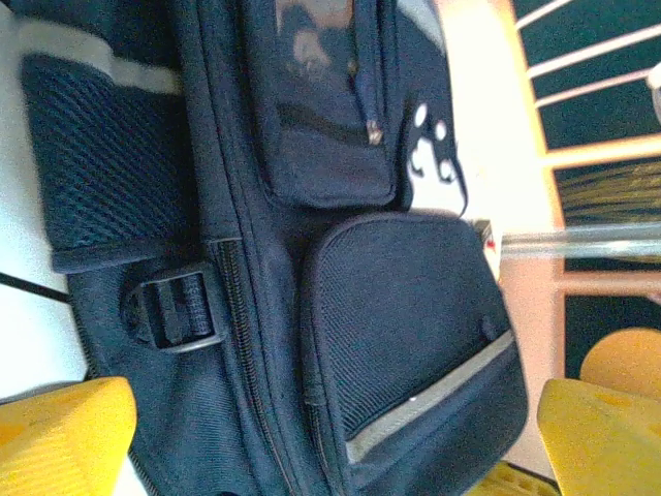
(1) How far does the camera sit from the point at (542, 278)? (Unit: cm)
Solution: Approximately 82.2cm.
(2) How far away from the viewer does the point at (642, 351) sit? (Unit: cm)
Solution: Approximately 69.2cm.
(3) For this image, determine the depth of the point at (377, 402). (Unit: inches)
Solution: Approximately 7.6in.
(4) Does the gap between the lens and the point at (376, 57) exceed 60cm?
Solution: Nope.
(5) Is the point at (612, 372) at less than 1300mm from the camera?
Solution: Yep.
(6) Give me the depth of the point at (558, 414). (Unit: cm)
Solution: Approximately 8.8cm.
